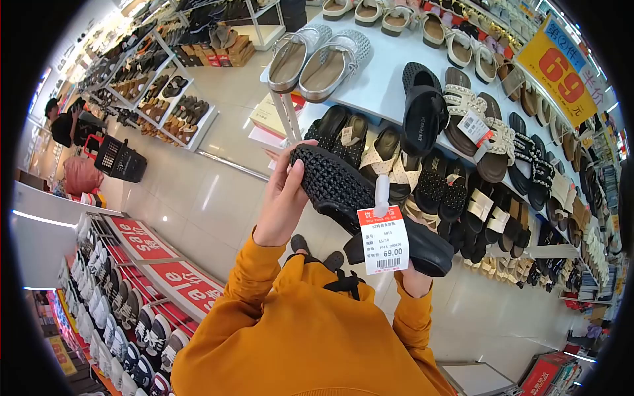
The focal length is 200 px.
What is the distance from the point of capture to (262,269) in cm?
30.4

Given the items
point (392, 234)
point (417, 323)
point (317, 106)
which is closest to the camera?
point (392, 234)

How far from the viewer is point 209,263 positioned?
149.9 centimetres

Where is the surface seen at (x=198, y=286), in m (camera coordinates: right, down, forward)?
(-0.804, 0.512, 1.049)

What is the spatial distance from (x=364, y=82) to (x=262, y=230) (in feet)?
1.090

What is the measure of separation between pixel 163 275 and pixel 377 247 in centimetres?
129.4

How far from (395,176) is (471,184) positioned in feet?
1.100

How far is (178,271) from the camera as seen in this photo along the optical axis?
1091mm

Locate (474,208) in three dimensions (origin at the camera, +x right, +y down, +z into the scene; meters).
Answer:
(0.509, 0.005, 0.552)

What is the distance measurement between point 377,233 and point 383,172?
44.2 cm

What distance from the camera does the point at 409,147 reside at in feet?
0.959

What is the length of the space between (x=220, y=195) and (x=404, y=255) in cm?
174.0

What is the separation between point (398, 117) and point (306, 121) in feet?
1.374

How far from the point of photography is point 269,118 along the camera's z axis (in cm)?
87.6

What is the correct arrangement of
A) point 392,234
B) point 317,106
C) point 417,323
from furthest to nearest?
point 317,106, point 417,323, point 392,234

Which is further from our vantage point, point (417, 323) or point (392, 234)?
point (417, 323)

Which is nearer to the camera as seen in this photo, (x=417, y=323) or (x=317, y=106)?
(x=417, y=323)

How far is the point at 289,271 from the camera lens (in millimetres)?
596

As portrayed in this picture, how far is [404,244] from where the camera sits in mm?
184

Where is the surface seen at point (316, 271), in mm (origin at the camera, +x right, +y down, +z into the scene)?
(-23, 202, 613)

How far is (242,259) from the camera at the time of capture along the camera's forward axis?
0.976 feet

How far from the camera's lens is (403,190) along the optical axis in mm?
607
